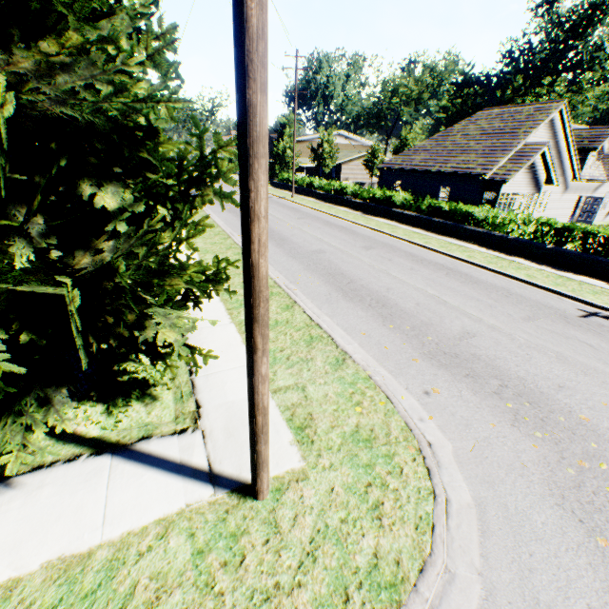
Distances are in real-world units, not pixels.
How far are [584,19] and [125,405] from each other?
84.5 meters

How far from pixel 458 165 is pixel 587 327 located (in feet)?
52.7

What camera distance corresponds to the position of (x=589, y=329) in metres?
8.25

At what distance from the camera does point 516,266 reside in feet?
42.4

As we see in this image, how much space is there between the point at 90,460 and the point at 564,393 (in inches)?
313

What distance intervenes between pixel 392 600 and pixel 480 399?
372cm

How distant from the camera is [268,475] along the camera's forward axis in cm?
356

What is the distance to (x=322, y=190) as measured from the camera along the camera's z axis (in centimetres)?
3170

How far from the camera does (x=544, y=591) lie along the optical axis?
3.04 m

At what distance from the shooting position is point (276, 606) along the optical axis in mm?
2775

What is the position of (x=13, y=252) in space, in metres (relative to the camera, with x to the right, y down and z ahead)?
(-2.59, -0.46, 2.71)

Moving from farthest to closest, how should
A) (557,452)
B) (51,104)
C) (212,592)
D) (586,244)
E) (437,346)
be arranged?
(586,244) → (437,346) → (557,452) → (212,592) → (51,104)

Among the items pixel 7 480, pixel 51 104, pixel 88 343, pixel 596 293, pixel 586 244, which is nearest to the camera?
pixel 51 104

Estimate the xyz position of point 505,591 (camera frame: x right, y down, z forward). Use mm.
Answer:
(1998, 2849, 3023)

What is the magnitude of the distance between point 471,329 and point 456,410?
3.40 meters

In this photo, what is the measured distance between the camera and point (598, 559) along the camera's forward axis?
3.32 meters

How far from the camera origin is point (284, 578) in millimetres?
2969

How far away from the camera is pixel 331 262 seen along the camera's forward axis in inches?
496

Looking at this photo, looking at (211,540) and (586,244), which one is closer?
(211,540)

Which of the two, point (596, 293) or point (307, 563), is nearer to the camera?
point (307, 563)

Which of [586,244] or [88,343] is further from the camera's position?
[586,244]

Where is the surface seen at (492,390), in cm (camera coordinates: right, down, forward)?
(355, 163, 576)

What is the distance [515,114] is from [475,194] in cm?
678
